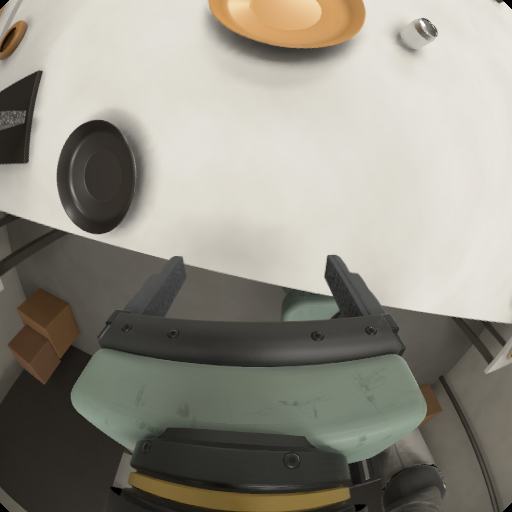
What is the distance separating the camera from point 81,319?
1.620 m

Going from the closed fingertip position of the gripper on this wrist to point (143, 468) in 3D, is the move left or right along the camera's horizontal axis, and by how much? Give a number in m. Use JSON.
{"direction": "left", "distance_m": 0.023}

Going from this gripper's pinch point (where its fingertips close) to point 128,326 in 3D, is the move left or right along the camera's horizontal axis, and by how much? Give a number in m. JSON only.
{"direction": "left", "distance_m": 0.048}

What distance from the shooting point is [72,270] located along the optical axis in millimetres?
1366

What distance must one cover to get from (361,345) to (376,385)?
0.017 metres

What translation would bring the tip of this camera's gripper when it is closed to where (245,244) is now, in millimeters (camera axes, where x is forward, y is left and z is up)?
(227, 18, 29)

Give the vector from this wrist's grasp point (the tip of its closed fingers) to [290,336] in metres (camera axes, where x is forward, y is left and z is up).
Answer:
(-0.095, -0.013, -0.019)

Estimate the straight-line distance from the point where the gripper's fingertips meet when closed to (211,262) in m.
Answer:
0.259

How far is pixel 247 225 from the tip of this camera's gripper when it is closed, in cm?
22.1

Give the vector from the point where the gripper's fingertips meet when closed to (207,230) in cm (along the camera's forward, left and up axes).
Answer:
(21.7, 8.7, 5.5)

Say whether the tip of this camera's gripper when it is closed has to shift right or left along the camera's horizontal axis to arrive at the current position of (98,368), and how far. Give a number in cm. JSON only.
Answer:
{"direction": "left", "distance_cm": 5.0}

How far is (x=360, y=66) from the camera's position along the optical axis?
239mm

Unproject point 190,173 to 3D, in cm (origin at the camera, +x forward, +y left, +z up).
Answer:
(33.7, 11.2, 14.1)

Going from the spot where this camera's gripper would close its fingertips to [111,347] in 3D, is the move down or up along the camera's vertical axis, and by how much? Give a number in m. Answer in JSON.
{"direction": "down", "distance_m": 0.025}

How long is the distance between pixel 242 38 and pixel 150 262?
1.333 m

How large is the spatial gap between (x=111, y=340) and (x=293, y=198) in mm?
338

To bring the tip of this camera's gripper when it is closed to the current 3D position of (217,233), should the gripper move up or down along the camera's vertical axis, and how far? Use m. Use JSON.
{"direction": "up", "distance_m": 0.049}

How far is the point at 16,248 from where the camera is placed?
1.301 meters

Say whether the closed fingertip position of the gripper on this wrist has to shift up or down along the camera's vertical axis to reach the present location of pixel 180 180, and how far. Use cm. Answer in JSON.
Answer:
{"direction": "up", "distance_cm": 14.0}

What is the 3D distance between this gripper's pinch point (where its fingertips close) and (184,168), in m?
0.262
